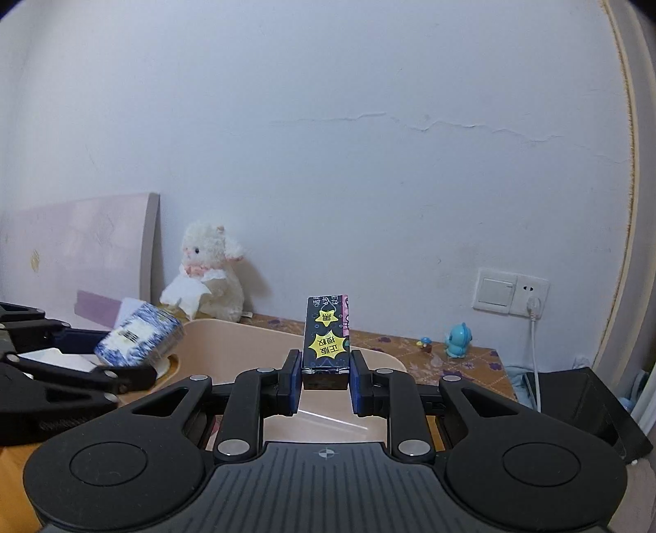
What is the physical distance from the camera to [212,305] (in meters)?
0.568

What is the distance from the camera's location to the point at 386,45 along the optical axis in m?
0.477

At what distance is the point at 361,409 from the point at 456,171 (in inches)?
22.29

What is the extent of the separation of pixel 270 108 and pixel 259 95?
0.159ft

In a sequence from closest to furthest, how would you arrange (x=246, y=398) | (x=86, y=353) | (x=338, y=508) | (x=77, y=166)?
(x=338, y=508) → (x=246, y=398) → (x=86, y=353) → (x=77, y=166)

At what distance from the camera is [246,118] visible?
0.599 meters

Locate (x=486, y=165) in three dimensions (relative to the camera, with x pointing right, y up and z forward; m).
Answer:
(0.321, 0.242, 0.509)

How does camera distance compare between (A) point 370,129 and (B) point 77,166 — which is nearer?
(A) point 370,129

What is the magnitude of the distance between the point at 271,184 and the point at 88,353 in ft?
1.759

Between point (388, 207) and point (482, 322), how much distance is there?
32.0 centimetres

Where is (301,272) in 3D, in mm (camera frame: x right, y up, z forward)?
(-50, 36, 673)

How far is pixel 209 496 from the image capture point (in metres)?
0.042

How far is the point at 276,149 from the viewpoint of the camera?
604 mm

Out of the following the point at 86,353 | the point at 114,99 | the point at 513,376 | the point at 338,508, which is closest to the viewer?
the point at 338,508

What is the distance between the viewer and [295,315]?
708mm

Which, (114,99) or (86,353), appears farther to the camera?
(114,99)

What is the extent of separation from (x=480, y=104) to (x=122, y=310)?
769 millimetres

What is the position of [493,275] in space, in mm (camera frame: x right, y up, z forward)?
(349, 28, 565)

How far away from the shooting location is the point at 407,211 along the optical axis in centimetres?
57.9

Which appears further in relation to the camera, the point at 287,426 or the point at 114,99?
the point at 114,99

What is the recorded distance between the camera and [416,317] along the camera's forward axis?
636 millimetres

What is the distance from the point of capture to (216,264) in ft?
2.000

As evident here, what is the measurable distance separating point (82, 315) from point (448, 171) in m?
1.120
